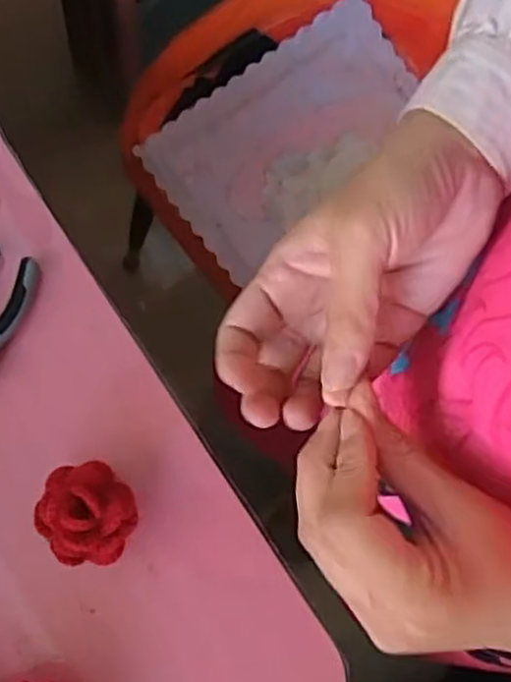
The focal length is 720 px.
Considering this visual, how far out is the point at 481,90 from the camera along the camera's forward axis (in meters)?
0.318

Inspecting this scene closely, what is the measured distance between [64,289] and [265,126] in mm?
499

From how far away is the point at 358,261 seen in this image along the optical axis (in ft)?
0.931

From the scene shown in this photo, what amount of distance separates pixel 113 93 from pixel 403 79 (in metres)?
0.504

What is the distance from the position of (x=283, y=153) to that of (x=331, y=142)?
6.3cm

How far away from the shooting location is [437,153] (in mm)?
304

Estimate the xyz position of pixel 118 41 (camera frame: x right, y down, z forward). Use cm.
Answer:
(-22.8, -48.0, 118.8)

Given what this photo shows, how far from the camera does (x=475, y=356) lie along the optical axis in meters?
0.284

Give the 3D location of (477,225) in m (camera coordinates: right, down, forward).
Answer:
(0.087, -0.045, 0.314)

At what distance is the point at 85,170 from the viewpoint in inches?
49.80

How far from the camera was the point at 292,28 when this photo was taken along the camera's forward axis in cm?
97.0

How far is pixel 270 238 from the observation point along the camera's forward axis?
898 millimetres

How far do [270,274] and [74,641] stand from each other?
0.318 meters

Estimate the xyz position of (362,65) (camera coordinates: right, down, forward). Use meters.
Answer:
(0.126, -0.344, 0.975)

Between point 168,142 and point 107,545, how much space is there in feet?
1.954

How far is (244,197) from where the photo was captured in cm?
92.8

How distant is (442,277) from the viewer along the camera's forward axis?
31.8 centimetres
